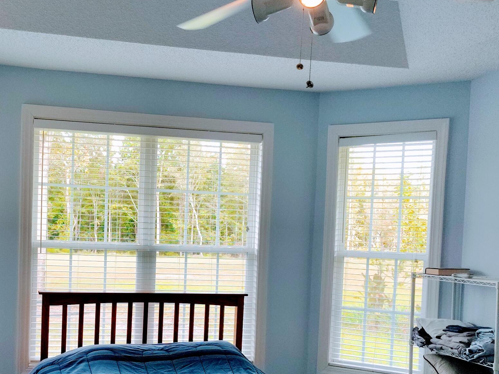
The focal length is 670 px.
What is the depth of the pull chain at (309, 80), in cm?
262.6
